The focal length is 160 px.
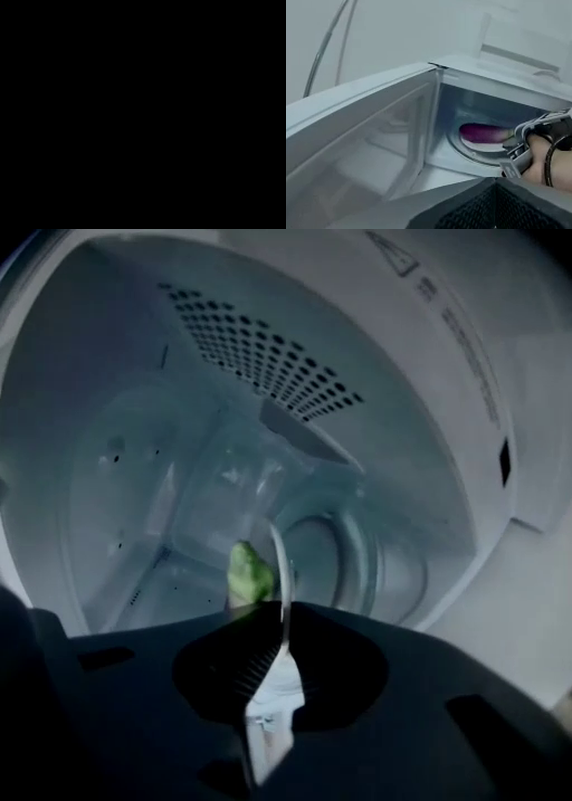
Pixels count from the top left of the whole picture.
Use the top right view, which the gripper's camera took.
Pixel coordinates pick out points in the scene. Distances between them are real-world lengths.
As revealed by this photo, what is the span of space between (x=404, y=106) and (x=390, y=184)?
0.455ft

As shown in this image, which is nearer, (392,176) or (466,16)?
(392,176)

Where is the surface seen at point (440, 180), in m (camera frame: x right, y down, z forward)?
(0.020, 0.151, 0.374)

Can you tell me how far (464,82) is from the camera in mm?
290

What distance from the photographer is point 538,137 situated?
228mm

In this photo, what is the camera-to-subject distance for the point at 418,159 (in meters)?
0.36

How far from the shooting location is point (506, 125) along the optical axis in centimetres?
50.7

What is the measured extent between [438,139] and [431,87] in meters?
0.18

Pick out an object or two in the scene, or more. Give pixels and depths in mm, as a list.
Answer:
- round white plate [468, 143]: 433 mm
- glossy purple eggplant [489, 135]: 430 mm

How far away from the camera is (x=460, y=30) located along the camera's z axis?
1.767ft

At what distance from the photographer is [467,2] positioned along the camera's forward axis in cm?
49.6

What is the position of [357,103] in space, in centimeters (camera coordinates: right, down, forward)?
(-5.6, -0.8, 13.5)

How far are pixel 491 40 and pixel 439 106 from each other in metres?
0.34

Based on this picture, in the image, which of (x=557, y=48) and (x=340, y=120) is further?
(x=557, y=48)

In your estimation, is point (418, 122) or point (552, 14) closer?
point (418, 122)

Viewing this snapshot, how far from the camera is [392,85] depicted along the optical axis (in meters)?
0.17

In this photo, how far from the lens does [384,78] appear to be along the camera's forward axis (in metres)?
0.18

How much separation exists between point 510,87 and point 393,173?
248 mm
